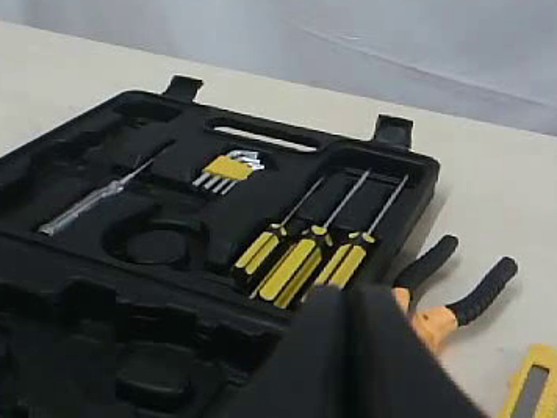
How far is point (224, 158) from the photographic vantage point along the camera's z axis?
0.564 m

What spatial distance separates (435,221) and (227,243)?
6.17 inches

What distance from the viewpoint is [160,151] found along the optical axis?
1.909ft

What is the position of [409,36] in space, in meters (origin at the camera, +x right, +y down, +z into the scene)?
(0.194, -0.255, 1.121)

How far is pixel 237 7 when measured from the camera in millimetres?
1181

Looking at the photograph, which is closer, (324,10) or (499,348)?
(499,348)

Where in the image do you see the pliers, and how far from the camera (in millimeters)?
(481,295), 441 millimeters

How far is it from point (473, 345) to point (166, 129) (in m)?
0.301

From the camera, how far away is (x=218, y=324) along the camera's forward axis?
39.8 centimetres

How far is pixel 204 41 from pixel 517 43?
0.484 m

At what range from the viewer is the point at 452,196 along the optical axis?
567 mm

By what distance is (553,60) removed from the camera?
1.058m

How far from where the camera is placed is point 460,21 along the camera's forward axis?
42.74 inches

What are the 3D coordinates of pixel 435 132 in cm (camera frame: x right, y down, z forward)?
(13.7, -6.7, 66.1)

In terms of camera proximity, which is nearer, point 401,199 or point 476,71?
point 401,199

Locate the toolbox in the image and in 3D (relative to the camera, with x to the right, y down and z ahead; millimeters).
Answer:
[17, 198], at (-173, -8, 531)

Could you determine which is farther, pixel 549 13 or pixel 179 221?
pixel 549 13

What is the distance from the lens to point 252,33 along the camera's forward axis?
1193 millimetres

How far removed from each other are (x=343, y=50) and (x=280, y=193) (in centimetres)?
68.9
